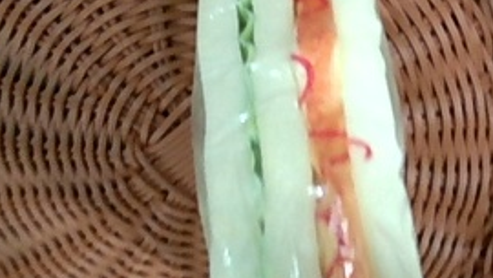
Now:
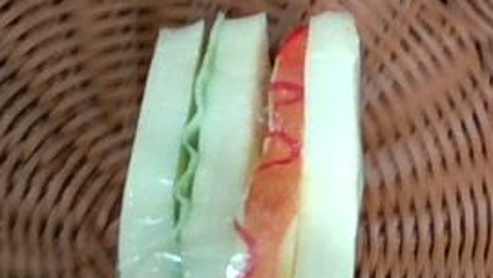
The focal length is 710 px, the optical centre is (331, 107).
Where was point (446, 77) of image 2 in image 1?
out of view
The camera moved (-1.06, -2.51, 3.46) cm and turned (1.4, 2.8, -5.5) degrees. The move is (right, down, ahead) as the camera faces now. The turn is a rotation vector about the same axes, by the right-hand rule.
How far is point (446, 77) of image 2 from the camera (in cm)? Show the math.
Match in image 1: out of view, so can't triangulate
Depth by eye ≈ 21.3 cm
